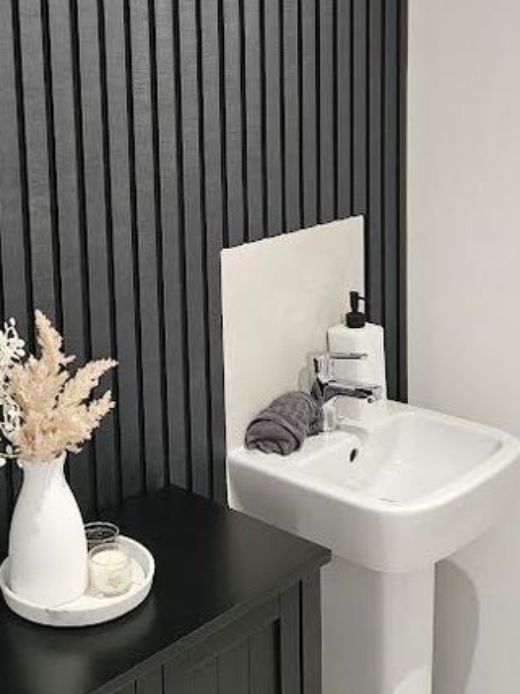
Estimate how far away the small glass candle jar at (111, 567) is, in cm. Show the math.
Edge pixels: (118, 536), (118, 596)
Physical span ≈ 8.3 cm
Span in pixels = 596 - 536 = 60 px
Focal length ≈ 1120 px
Depth = focal length · physical span / span in pixels = 1120 · 8.3 / 60 = 154.9 cm
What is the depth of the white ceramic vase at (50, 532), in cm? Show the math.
Edge pixels: (41, 461), (46, 608)
Physical span ≈ 19.7 cm
Span in pixels = √((46 - 41)² + (608 - 461)²) = 147 px
Depth = focal length · physical span / span in pixels = 1120 · 19.7 / 147 = 150.1 cm
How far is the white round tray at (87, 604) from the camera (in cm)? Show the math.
Edge pixels: (1, 597), (155, 567)
Physical span ≈ 20.8 cm
Span in pixels = √((155 - 1)² + (597 - 567)²) = 157 px
Depth = focal length · physical span / span in pixels = 1120 · 20.8 / 157 = 148.4 cm
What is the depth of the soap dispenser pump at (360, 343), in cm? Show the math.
Edge pixels: (356, 290), (356, 390)
Physical span ≈ 19.4 cm
Span in pixels = 390 - 290 = 100 px
Depth = focal length · physical span / span in pixels = 1120 · 19.4 / 100 = 217.3 cm
